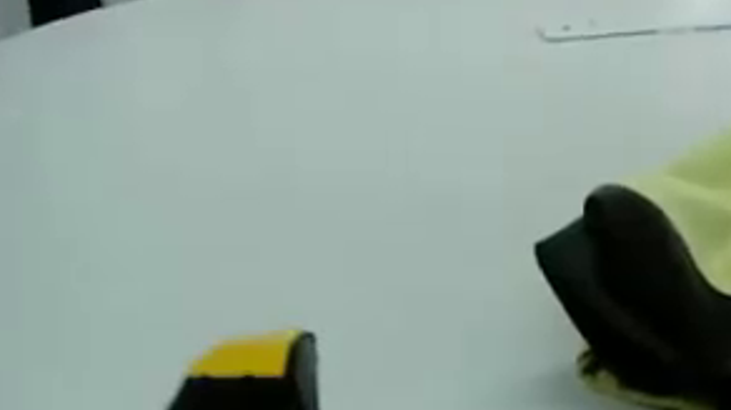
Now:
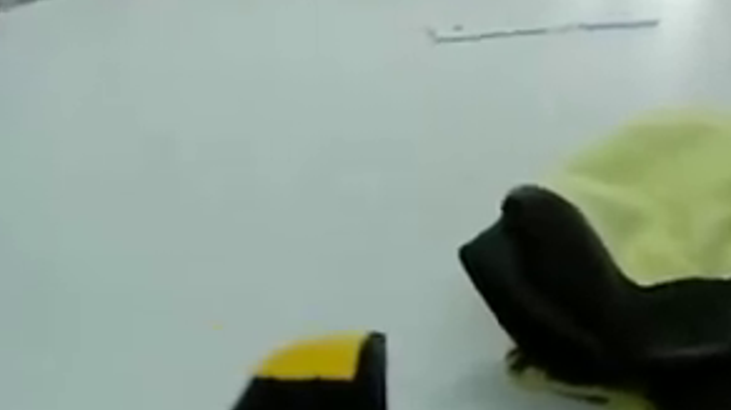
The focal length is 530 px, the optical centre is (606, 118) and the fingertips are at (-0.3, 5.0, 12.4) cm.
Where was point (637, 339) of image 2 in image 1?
[717, 351]
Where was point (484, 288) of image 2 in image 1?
[559, 287]
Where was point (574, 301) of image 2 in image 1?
[652, 307]
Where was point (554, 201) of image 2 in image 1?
[637, 202]
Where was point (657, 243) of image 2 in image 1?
out of view
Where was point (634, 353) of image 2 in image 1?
[712, 366]
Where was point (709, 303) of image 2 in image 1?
out of view
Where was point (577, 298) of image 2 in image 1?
[655, 305]
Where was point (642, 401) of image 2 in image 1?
out of view
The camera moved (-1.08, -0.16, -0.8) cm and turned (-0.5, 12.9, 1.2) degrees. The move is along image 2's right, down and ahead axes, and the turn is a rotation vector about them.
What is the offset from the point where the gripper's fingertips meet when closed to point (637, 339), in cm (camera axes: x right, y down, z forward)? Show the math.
In image 1: (717, 351)
Lens distortion: too large to triangulate
Depth by eye ≈ 18.3 cm
Right of the camera ≈ 1.1 cm
Down from the camera ≈ 8.2 cm
From the fingertips = (right, down, depth) - fingertips = (1.1, 8.2, 18.3) - (-0.3, 5.0, 12.4) = (1.4, 3.2, 5.9) cm
Between the fingers? no
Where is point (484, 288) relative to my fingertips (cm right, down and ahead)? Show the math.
In image 1: (559, 287)
Lens distortion: too large to triangulate
Depth by eye ≈ 18.7 cm
Right of the camera ≈ -4.6 cm
Down from the camera ≈ 6.4 cm
From the fingertips = (right, down, depth) - fingertips = (-4.6, 6.4, 18.7) - (-0.3, 5.0, 12.4) = (-4.3, 1.4, 6.3) cm
Between the fingers? no
